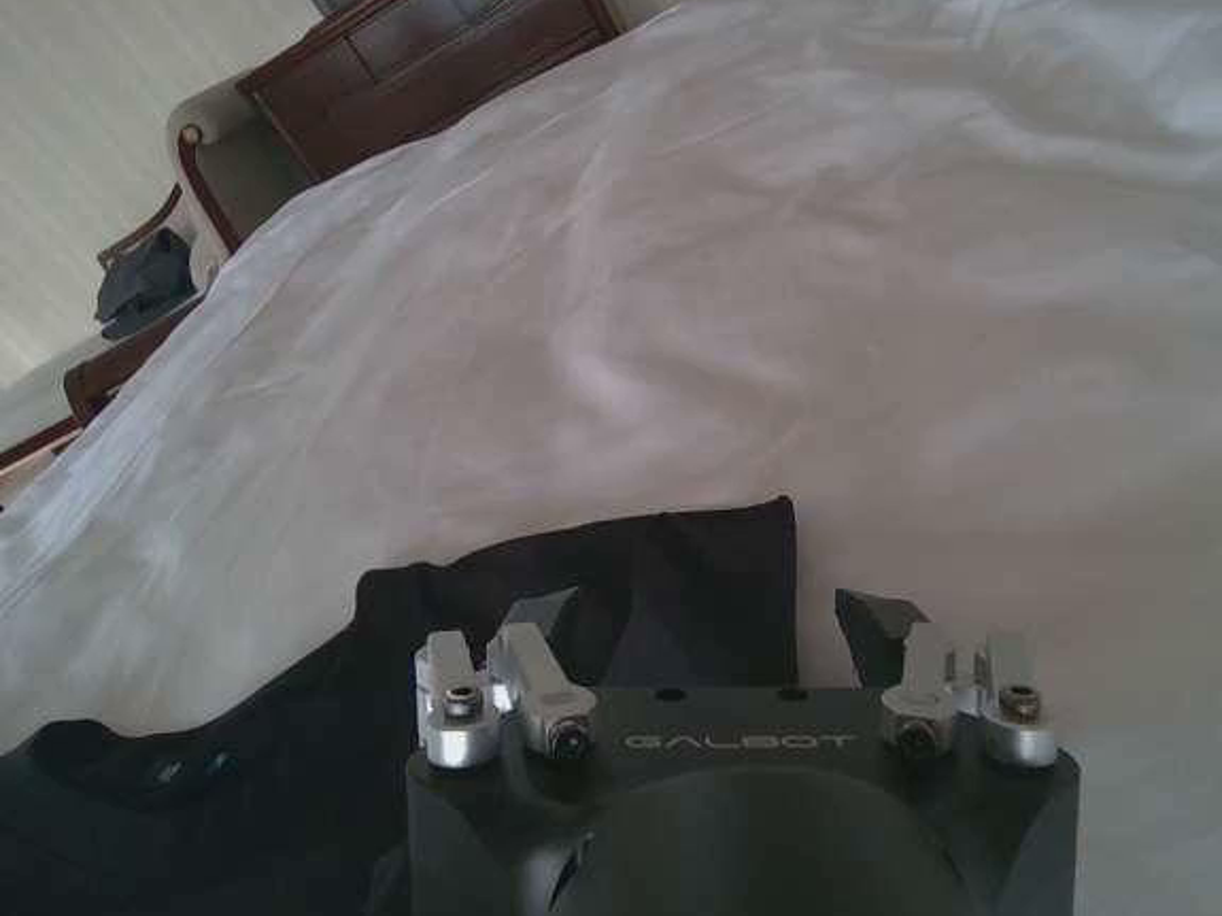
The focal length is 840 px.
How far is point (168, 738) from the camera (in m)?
0.340
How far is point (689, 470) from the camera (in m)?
0.316
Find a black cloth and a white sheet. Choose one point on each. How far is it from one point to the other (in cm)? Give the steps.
Black cloth: at (149, 279), depth ≈ 288.1 cm
White sheet: at (946, 232), depth ≈ 35.4 cm
Offset in the image plane ≈ 197.8 cm
Depth offset = 288.1 − 35.4 = 252.7 cm
Distance = √(offset in the image plane² + depth offset²) = √(197.8² + 252.7²) = 320.9 cm
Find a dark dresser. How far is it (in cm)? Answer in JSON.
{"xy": [498, 3], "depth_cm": 251.8}
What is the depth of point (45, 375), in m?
3.291
